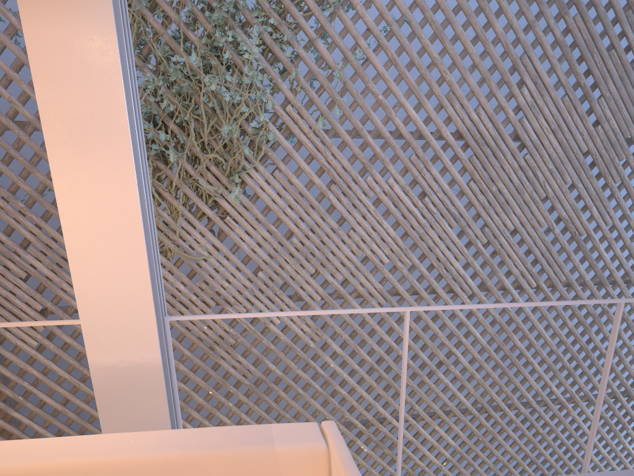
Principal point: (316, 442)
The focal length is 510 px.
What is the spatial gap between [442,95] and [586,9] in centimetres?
84

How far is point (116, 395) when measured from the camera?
110 cm

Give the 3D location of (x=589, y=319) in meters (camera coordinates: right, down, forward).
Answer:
(2.37, -1.07, 4.43)

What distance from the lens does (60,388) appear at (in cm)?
256

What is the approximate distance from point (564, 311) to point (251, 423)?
2.08m

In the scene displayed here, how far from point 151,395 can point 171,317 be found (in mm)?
185

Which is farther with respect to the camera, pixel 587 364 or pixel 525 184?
pixel 587 364

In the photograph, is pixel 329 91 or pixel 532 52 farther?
pixel 532 52

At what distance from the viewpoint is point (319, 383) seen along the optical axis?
430 centimetres

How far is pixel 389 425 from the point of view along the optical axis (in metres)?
4.55

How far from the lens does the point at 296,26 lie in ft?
7.48

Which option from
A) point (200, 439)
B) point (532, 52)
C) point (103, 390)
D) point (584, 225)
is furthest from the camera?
point (584, 225)

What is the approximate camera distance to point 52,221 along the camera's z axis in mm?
3553

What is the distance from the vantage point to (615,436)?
3706mm

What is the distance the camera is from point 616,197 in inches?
115

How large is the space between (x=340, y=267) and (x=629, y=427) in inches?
96.2

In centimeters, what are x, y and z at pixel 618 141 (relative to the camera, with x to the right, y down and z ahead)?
(166, -166, 281)

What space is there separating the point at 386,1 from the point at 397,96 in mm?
1527

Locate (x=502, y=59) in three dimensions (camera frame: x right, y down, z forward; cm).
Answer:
(93, -192, 255)

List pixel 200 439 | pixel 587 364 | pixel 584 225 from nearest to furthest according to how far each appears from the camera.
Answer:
pixel 200 439 → pixel 584 225 → pixel 587 364

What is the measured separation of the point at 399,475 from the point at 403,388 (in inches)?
9.8

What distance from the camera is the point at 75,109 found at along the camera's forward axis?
0.89 meters
